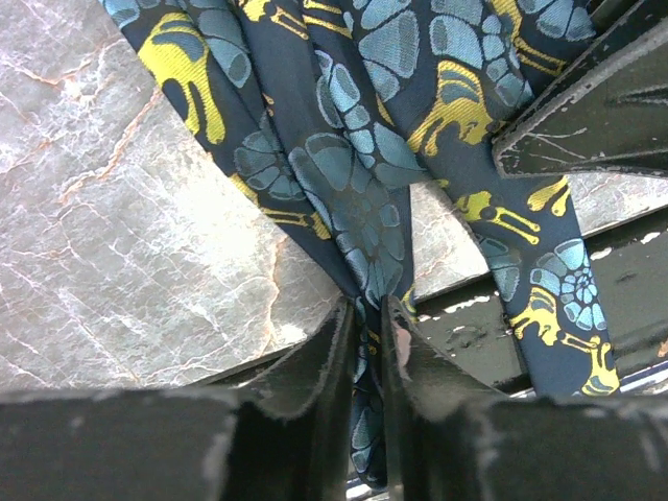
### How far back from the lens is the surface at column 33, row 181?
It's roughly 0.16 meters from the lens.

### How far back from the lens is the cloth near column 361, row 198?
It's roughly 0.14 meters from the lens.

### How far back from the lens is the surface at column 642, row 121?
It's roughly 0.10 meters from the lens.

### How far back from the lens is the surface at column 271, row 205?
It's roughly 0.14 meters from the lens.

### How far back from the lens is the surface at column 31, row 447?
It's roughly 0.03 meters from the lens.

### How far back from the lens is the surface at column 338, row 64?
It's roughly 0.13 meters from the lens.

